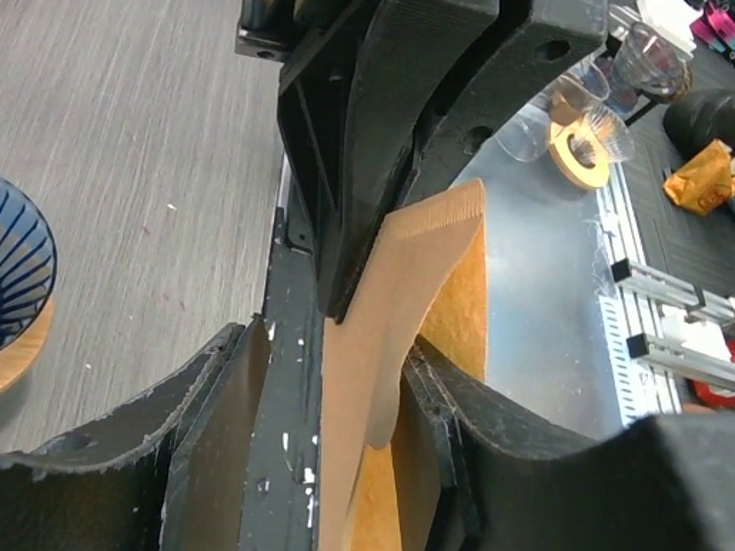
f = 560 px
depth order point [688, 400] vs point [386, 63] - farther	point [688, 400]
point [493, 70] depth	130 mm
front-most of point [448, 231], point [712, 200]	point [448, 231]
farther of point [714, 150] and point [451, 226]	point [714, 150]
d(point [712, 200], point [448, 231])	3267 mm
point [451, 226] → point [688, 400] length	829 mm
